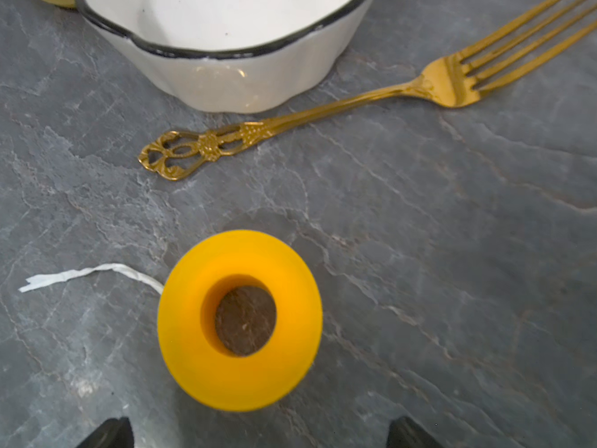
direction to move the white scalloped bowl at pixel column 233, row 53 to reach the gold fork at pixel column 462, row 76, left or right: right
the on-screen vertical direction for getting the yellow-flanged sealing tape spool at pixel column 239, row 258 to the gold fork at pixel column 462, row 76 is up
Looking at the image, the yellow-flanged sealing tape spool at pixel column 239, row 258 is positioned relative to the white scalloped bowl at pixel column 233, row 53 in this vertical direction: down.
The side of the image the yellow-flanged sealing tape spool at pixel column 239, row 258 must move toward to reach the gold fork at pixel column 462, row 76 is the right.
